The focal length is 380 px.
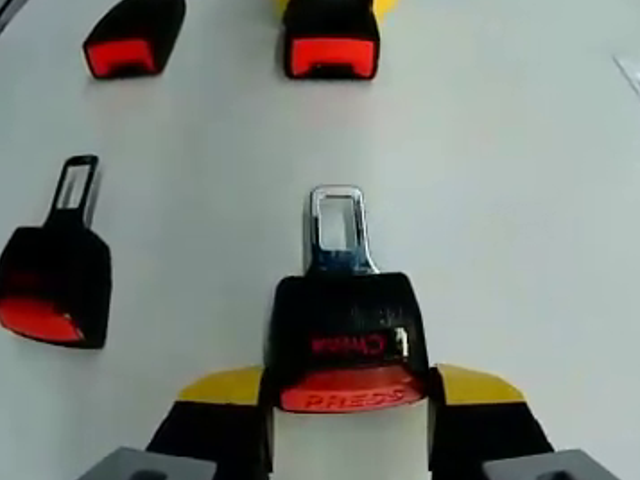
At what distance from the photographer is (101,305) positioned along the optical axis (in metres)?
0.13

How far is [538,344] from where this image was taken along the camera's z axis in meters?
0.14

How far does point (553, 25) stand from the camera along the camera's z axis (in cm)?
24.0

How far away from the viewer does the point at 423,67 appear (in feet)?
0.66

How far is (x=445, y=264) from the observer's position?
151 millimetres

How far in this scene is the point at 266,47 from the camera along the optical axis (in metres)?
0.20

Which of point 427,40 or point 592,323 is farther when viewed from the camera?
point 427,40

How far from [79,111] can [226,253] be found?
13.4cm

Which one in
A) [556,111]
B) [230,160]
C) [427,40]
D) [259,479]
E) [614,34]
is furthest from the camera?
[614,34]

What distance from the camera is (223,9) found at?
22.3 centimetres

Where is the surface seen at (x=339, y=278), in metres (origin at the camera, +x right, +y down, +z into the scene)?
(0.007, 0.013, 0.127)

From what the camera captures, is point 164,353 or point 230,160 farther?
point 230,160

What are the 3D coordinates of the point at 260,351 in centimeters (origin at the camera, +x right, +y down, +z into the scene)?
(-2.2, 4.1, 13.4)

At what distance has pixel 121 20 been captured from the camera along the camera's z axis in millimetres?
175

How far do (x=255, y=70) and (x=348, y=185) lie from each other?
91mm

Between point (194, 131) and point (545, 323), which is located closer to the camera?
point (545, 323)

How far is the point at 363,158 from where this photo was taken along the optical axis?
17.1cm

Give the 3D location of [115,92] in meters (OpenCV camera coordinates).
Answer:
(-0.121, -0.084, 0.188)

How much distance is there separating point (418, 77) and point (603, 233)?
0.441 feet

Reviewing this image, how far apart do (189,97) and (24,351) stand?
0.15 meters

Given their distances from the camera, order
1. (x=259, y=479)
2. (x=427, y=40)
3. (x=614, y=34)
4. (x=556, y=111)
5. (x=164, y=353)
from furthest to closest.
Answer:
1. (x=614, y=34)
2. (x=427, y=40)
3. (x=556, y=111)
4. (x=164, y=353)
5. (x=259, y=479)

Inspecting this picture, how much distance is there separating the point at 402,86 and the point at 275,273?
123mm

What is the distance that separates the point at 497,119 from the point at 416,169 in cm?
6.5
